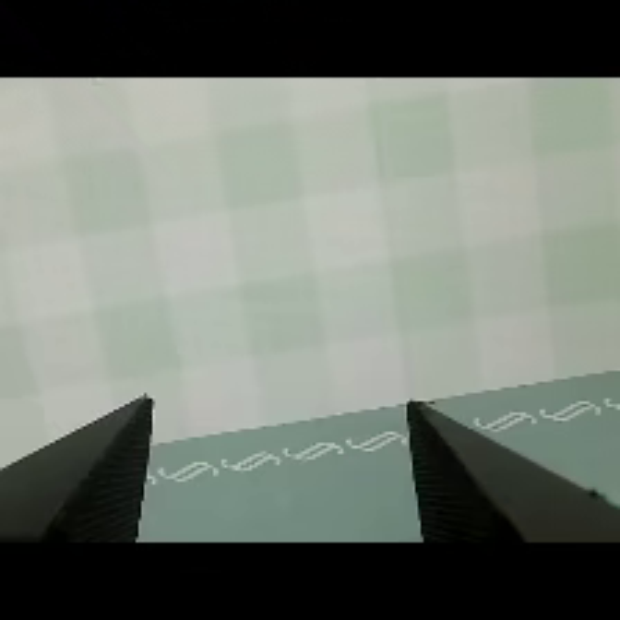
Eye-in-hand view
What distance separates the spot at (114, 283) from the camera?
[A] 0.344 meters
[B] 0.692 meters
A
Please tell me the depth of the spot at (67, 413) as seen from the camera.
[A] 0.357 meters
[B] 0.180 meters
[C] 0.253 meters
A
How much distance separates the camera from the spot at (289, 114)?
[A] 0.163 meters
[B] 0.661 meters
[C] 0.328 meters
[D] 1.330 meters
C
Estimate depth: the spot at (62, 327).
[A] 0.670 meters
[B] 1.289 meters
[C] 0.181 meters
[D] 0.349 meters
D
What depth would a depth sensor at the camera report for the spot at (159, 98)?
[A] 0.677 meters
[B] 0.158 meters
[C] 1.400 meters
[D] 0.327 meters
D
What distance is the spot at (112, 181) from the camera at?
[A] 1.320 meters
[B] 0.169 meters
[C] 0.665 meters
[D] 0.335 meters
D
